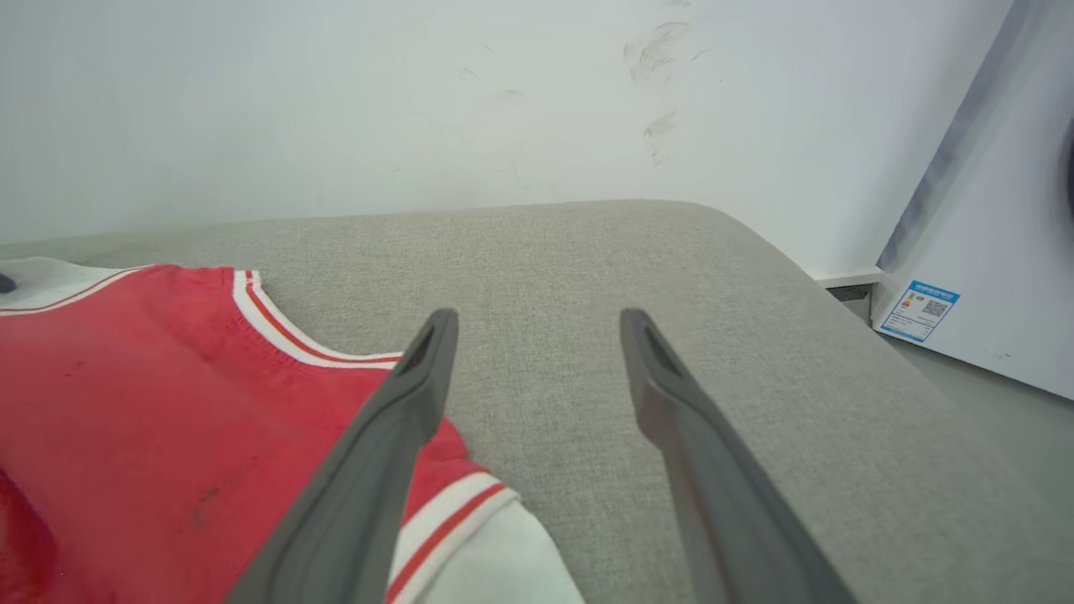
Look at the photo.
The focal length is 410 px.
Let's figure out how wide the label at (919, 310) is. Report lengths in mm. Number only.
76
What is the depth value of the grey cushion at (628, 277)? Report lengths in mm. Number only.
295
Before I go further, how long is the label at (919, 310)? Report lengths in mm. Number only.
108
